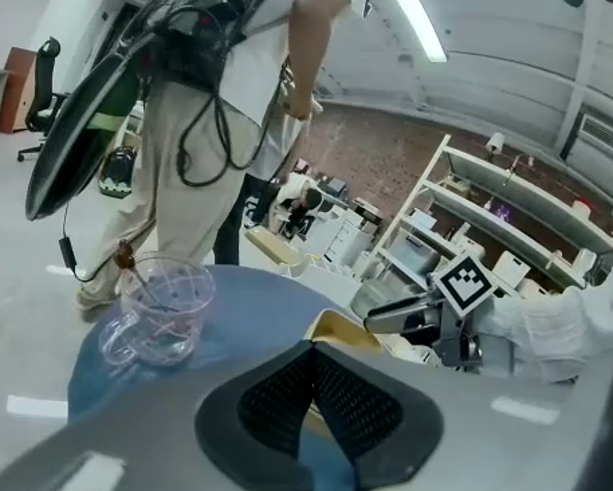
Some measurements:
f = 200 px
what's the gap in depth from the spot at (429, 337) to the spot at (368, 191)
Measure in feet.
8.9 feet
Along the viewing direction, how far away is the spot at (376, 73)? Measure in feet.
8.4 feet
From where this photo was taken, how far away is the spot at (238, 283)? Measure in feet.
1.2 feet
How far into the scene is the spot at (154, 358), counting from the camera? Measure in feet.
0.5 feet
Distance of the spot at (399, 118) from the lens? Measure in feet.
9.0 feet
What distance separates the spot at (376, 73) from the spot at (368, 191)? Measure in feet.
6.4 feet
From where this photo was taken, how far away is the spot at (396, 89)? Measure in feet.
8.7 feet
